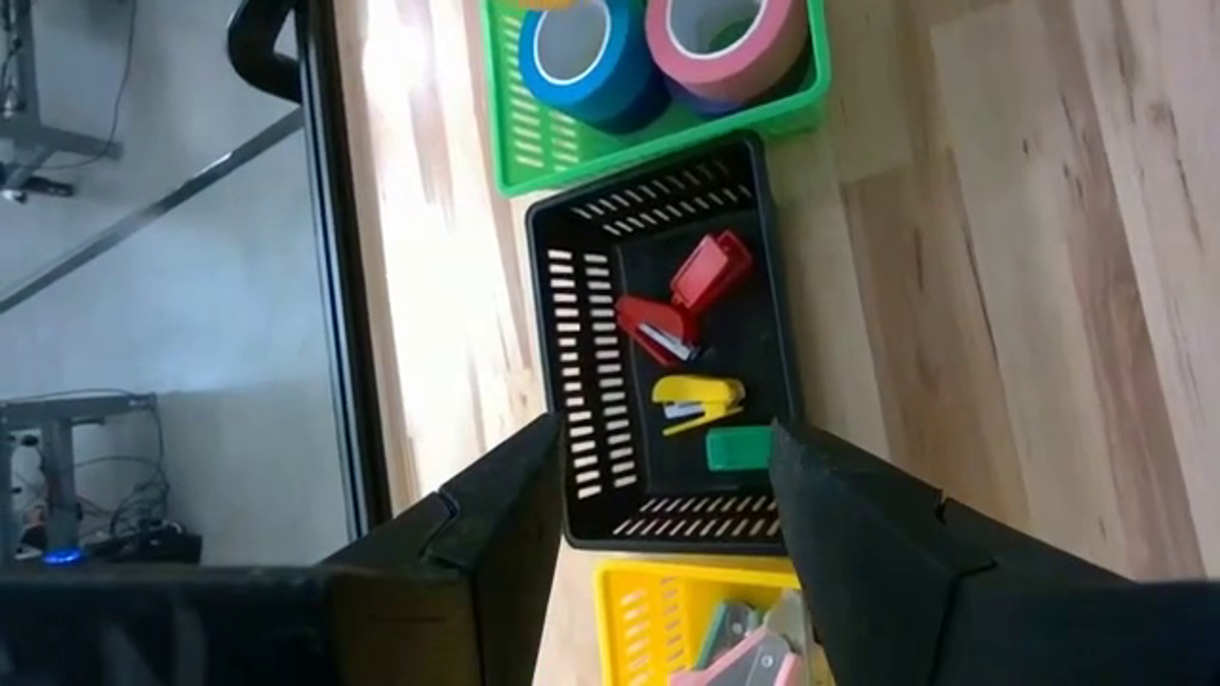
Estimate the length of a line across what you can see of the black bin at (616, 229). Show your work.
Real size ~ 15.2 cm
Opposite edges: (644, 166), (694, 551)
Size in the image = sqrt((694 - 644)**2 + (551 - 166)**2) = 388 px
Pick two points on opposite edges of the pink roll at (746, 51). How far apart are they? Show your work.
Real size ~ 5.8 cm
Opposite edges: (650, 51), (801, 51)
Size in the image = 801 - 650 = 151 px
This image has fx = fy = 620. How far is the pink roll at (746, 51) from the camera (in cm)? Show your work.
Depth = focal length * real size / size in the image = 620 * 5.8 / 151 = 23.8 cm
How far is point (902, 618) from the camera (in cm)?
6.4
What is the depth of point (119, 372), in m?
2.553
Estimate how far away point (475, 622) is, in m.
0.063
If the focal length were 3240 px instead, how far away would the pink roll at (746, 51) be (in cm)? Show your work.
Depth = focal length * real size / size in the image = 3240 * 5.8 / 151 = 124.5 cm
